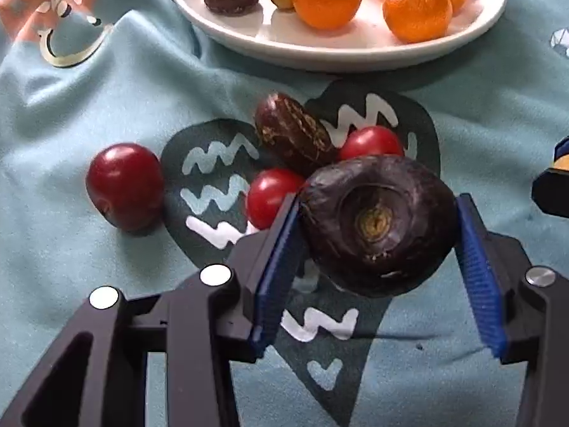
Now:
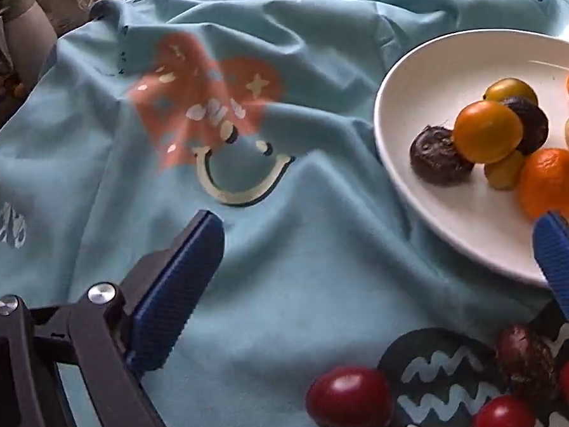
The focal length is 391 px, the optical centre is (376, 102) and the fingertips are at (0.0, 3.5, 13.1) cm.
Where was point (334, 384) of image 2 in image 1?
[106, 156]
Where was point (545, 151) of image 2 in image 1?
out of view
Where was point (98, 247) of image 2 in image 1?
out of view
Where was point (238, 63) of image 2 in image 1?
out of view
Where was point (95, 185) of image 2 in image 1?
out of view
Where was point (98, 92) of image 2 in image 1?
out of view
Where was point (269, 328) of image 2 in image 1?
[77, 144]
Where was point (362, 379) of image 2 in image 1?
[133, 152]
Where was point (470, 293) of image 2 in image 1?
[244, 84]
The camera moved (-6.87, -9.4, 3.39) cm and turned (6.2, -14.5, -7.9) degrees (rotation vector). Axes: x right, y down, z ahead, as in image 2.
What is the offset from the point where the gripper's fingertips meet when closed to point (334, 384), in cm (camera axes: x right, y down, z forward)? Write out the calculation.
Same point in image 1: (106, 156)
Lens distortion: too large to triangulate
Estimated depth ≈ 13.3 cm
Right of the camera ≈ -1.8 cm
Down from the camera ≈ 12.0 cm
From the fingertips = (right, down, depth) − fingertips = (-1.8, 12.0, 13.3) − (0.0, 3.5, 13.1) = (-1.8, 8.5, 0.2) cm
If I closed now, would that point be between the fingertips? no
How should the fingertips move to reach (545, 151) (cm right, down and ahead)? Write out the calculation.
Same point in image 1: out of view, so can't triangulate
Estimated depth ≈ 21.6 cm
Right of the camera ≈ 10.1 cm
Down from the camera ≈ 2.9 cm
From the fingertips = (right, down, depth) − fingertips = (10.1, 2.9, 21.6) − (0.0, 3.5, 13.1) = (10.1, -0.6, 8.5) cm
If I closed now, would that point be between the fingertips? no
